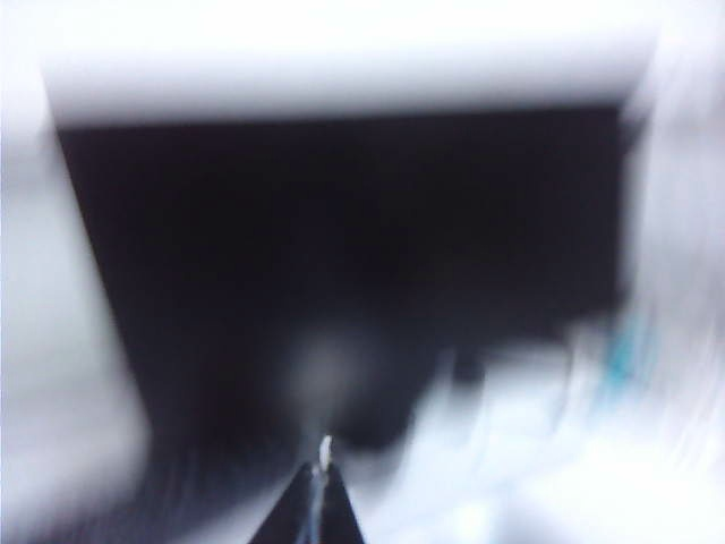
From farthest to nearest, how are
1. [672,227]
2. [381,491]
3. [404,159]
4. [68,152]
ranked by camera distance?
1. [672,227]
2. [381,491]
3. [404,159]
4. [68,152]

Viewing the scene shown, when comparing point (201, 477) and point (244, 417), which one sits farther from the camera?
point (201, 477)

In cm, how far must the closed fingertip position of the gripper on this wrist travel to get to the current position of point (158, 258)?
30.1

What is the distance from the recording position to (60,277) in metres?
0.525

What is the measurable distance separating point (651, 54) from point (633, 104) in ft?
0.640

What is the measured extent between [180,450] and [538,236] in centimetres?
37.8

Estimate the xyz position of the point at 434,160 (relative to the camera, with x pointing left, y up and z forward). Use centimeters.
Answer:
(-5.3, 9.6, 43.4)

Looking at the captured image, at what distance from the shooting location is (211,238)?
1.210 feet

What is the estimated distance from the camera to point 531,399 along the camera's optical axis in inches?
24.05

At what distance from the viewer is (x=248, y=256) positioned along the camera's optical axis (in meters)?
0.384

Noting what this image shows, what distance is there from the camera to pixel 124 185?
13.31 inches

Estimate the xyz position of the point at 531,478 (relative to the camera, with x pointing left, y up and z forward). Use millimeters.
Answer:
(-153, -196, 494)

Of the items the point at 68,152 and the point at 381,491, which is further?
the point at 381,491

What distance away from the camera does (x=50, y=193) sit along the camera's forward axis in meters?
0.499

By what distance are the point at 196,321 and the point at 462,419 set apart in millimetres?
335

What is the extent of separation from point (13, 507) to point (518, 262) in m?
0.532

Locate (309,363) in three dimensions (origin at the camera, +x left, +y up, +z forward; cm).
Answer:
(5.3, -7.6, 43.6)

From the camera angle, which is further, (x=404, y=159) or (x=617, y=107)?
(x=617, y=107)

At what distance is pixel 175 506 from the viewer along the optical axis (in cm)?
45.9

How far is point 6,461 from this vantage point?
0.515 meters

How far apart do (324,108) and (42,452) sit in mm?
455

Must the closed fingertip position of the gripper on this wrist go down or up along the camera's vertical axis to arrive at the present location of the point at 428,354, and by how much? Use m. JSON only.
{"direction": "down", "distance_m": 0.040}

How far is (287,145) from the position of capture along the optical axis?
1.235 feet

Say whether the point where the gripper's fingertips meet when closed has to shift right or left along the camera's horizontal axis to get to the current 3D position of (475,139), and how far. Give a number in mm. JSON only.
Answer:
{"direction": "right", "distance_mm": 99}

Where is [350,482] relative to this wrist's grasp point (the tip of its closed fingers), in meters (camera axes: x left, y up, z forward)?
(0.012, -0.165, 0.407)

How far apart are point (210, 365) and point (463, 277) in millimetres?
238

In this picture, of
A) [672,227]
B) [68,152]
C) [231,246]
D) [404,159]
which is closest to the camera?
[68,152]
